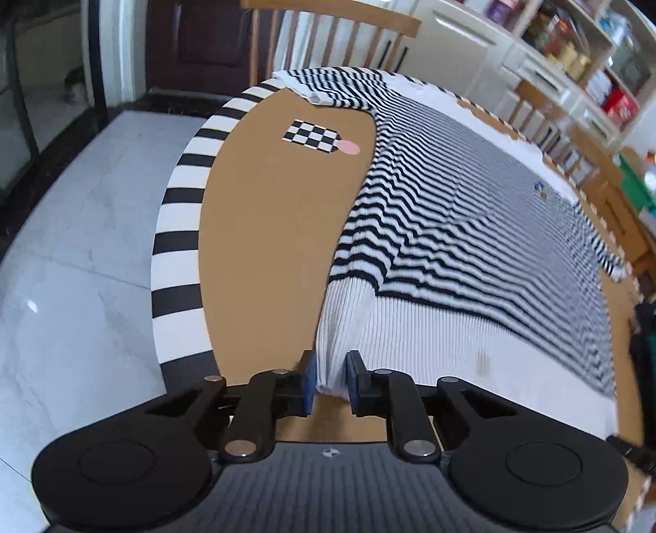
**Give the 3D distance separating the checkered marker at x=314, y=136 and the round brown table at x=267, y=230. Reply in plain English.**
Taking depth into account, the checkered marker at x=314, y=136 and the round brown table at x=267, y=230 are 14 cm apart.

**Roughly how far is pixel x=498, y=353 from the black-and-white striped sweater at x=459, y=230 in the actual scene? Reply in plain English.**
The real-world distance between pixel x=498, y=353 and the black-and-white striped sweater at x=459, y=230 is approximately 12 cm.

**Is the round brown table at x=267, y=230 nearer than 29 cm to the camera or not? Write 1 for yes and 0 for no.**
1

**Between pixel x=134, y=230 and pixel x=293, y=240, what's the distance? Reply in plain English.**
The distance from pixel x=134, y=230 to pixel x=293, y=240 is 109 cm.

**Determine whether pixel x=246, y=167 is positioned at a distance of less than 10 cm from the camera. Write 1 for yes and 0 for no.**
0

